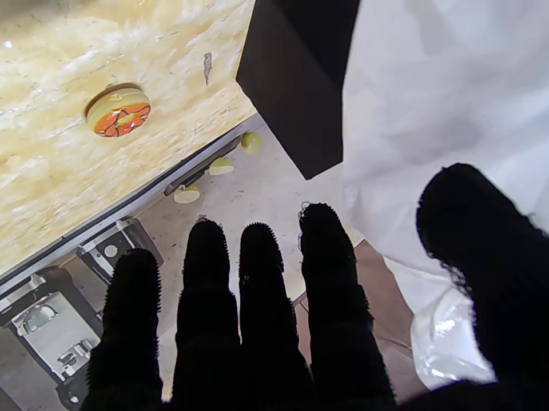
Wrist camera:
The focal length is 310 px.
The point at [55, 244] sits 49 cm from the camera.
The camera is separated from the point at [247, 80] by 34 cm.
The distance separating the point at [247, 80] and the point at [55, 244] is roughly 39 cm.
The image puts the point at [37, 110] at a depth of 20 cm.
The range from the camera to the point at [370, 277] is 57 cm.
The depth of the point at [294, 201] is 59 cm.
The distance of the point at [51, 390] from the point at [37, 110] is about 47 cm.
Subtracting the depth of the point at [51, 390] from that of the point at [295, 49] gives -24 cm.
